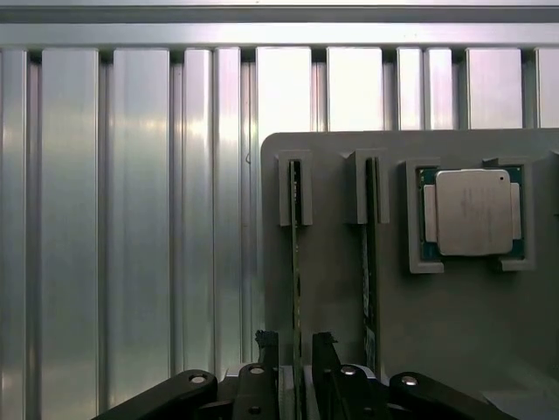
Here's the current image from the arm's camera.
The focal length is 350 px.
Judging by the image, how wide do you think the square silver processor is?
Approx. 4 centimeters
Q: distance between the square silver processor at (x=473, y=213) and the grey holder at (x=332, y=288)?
Approx. 8 centimeters
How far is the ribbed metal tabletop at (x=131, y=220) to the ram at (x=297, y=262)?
Approx. 9 centimeters
